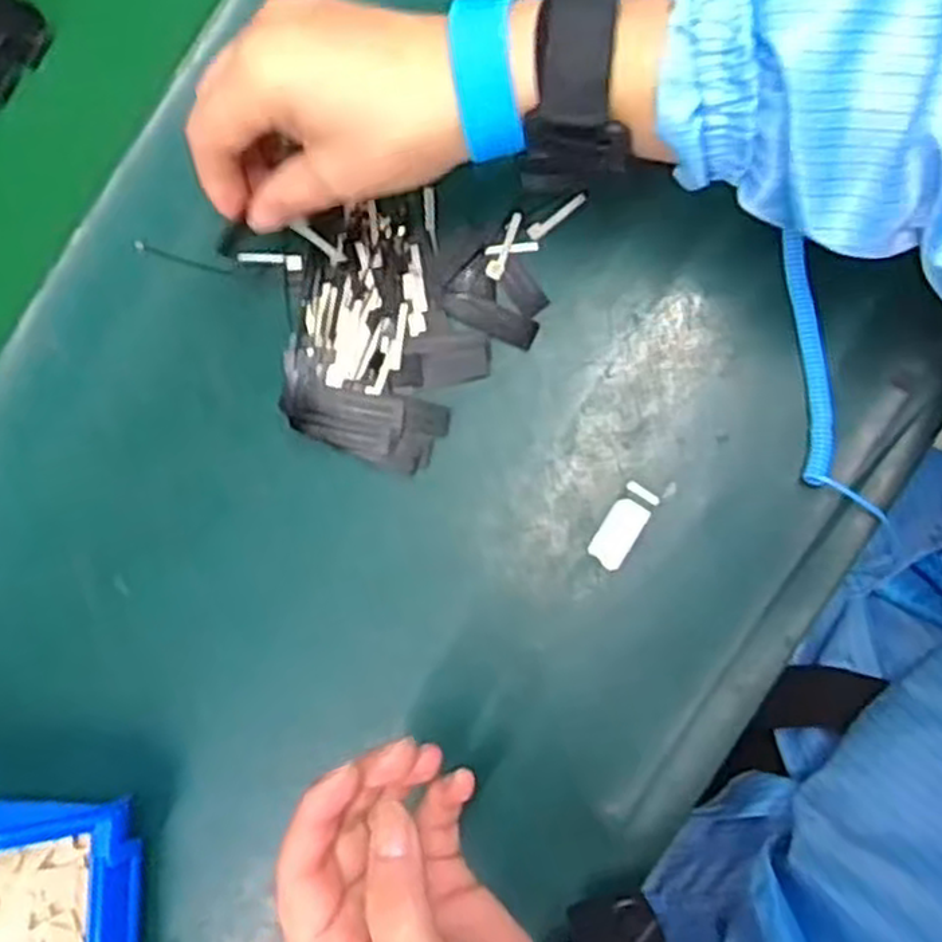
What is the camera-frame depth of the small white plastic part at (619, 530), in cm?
40.5
